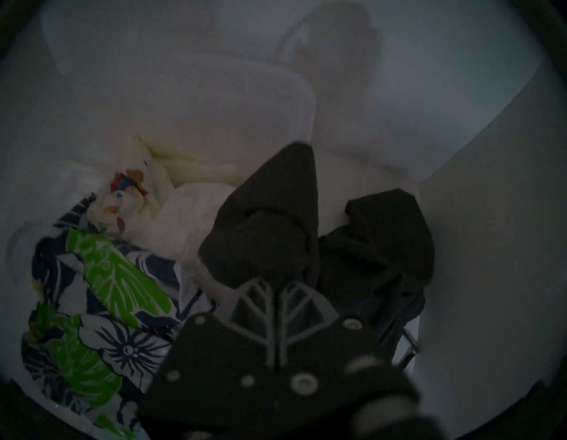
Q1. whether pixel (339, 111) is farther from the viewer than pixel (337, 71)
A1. yes

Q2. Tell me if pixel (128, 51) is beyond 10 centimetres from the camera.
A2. yes

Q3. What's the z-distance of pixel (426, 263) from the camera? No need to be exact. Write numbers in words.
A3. thirty-two centimetres

